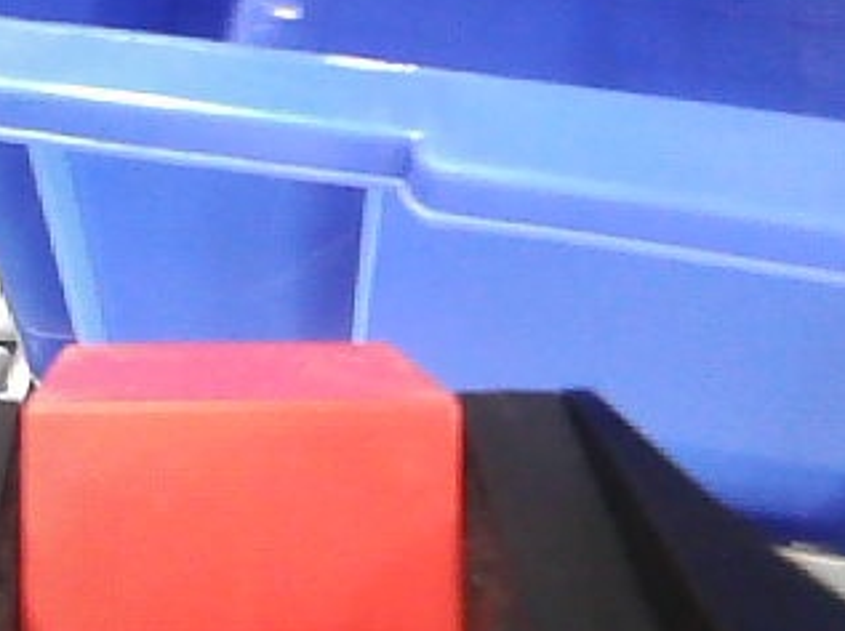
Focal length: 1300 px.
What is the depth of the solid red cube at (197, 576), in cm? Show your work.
Physical size ≈ 3.3 cm
Edges: (19, 576), (462, 576)
Apparent size = 462 - 19 = 443 px
Depth = focal length × physical size / apparent size = 1300 × 3.3 / 443 = 9.7 cm
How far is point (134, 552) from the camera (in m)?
0.10
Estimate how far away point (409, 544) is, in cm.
9.7
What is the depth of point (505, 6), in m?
0.47
